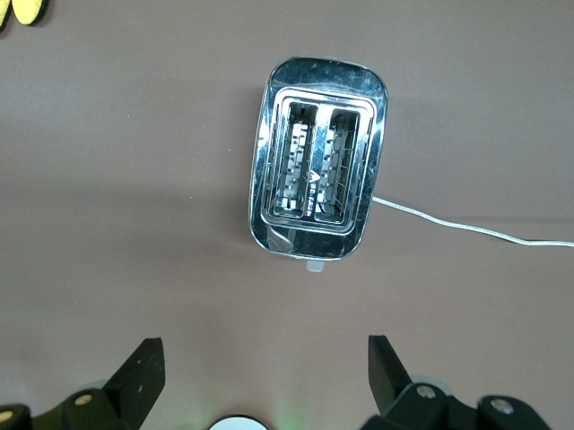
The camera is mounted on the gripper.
Looking at this photo, what's the depth of the surface at (373, 110) in inches? Roughly 16.4 inches.
Quick one: depth of the surface at (335, 175) in inches? Close to 18.9 inches.
Given the surface at (324, 116) and the surface at (462, 40), return the one farther from the camera. The surface at (462, 40) sits farther back.
Which is at less depth: the surface at (537, 325) or the surface at (241, 14)? the surface at (241, 14)
